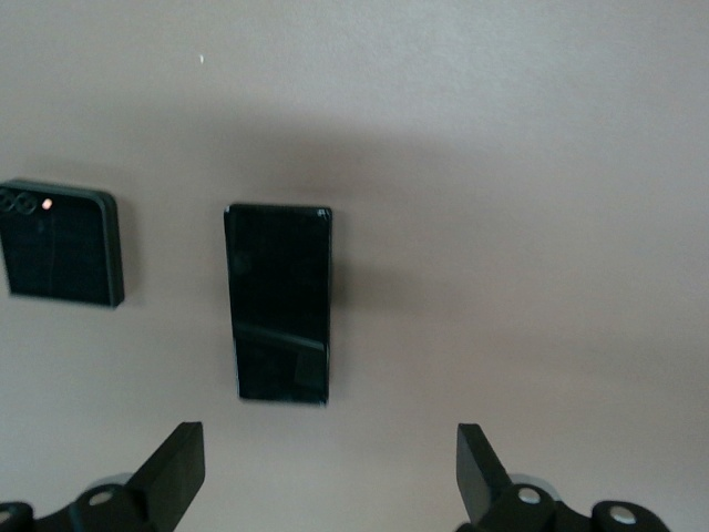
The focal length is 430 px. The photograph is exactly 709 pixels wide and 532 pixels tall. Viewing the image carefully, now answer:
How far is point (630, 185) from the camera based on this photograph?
27.9 cm

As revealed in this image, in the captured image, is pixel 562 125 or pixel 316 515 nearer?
pixel 562 125

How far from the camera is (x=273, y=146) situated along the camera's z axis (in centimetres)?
27.3

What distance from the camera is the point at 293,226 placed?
28.3 cm

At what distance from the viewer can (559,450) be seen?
14.61 inches

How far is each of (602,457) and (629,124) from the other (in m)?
0.280

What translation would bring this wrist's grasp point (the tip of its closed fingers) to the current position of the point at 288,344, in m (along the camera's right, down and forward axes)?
(-0.041, -0.008, 0.154)

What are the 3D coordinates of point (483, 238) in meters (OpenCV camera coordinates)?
(0.086, -0.022, 0.295)

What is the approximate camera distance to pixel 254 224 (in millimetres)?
282

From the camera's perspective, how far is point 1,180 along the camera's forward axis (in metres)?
0.285

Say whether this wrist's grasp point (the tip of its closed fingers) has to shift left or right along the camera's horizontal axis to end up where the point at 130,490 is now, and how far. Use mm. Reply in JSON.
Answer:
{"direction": "left", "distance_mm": 49}

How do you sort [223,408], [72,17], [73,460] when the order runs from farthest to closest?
[73,460] → [223,408] → [72,17]

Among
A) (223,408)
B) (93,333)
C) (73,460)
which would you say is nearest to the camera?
(93,333)

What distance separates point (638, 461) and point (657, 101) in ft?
0.991

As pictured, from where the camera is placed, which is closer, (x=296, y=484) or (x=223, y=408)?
(x=223, y=408)

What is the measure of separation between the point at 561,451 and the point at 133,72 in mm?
434

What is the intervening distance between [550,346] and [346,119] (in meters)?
0.226

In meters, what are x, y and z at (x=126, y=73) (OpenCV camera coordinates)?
(-0.140, -0.119, 0.257)

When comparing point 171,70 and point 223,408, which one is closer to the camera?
point 171,70

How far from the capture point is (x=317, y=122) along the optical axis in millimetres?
267

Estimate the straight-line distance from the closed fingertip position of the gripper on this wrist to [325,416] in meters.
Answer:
0.205

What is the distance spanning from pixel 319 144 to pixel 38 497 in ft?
1.390

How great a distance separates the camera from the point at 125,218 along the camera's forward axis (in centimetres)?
29.5

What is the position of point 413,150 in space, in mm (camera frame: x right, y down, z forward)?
(35, -77, 273)

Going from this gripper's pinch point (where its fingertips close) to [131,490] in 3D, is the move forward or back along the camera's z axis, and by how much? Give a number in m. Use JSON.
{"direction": "back", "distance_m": 0.053}

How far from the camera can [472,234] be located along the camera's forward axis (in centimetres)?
29.4

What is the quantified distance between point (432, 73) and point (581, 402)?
0.925ft
